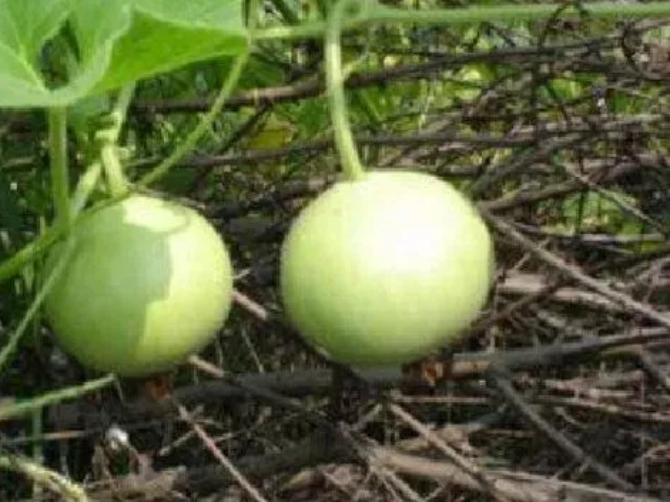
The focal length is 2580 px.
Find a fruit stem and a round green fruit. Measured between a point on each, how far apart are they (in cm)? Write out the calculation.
Fruit stem: pixel (338, 89), depth ≈ 142.0 cm
Round green fruit: pixel (385, 267), depth ≈ 138.2 cm
Gap in the image plane ≈ 10.0 cm
Depth gap = 142.0 - 138.2 = 3.8 cm
Distance = √(gap in the image plane² + depth gap²) = √(10.0² + 3.8²) = 10.7 cm
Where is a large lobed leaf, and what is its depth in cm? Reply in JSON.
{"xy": [30, 0], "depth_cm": 135.9}
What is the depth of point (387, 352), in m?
1.404
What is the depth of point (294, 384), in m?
1.710
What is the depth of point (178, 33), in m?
1.293
